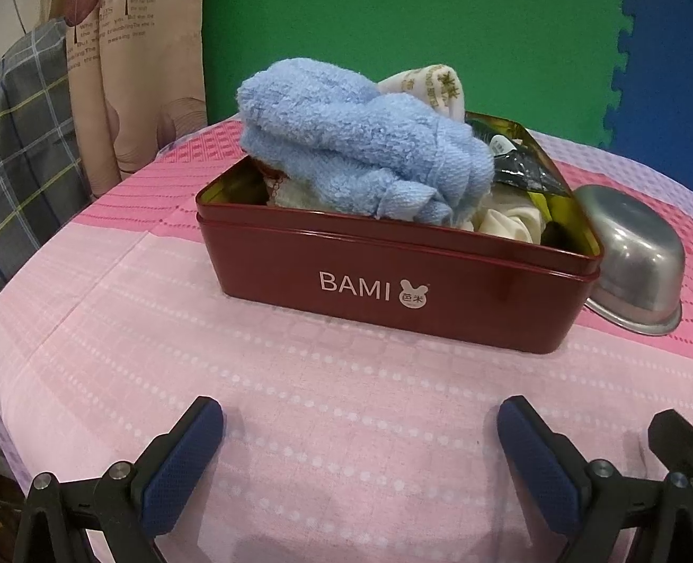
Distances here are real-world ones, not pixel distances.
how far between point (545, 367) and point (558, 175)
Tell me briefly.
distance from point (545, 367) to point (558, 175) is roughly 100 mm
how far between point (96, 254) and point (559, 130)
Tell me briefly.
distance from point (96, 254) to point (559, 130) is roughly 611 mm
how far between point (353, 526) and point (223, 420)
Tell me briefly.
distance from point (353, 526) to point (223, 420) is roughly 57 mm
Need depth of point (223, 420) from the camera. Answer in a sentence.
From where the picture was taken, point (223, 420) is about 102 mm away.
How far is point (558, 175) from where the picture was taken? Tell me briefly.
Point (558, 175) appears at a camera distance of 139 mm.
How far into the scene is point (545, 367), counting from the camera? Tell me briefly.
Point (545, 367) lies at roughly 115 mm from the camera.
What margin of depth does point (180, 346) have over point (353, 526)? Answer in a sentence.
From the viewpoint, point (180, 346) is farther than point (353, 526) by approximately 53 mm.
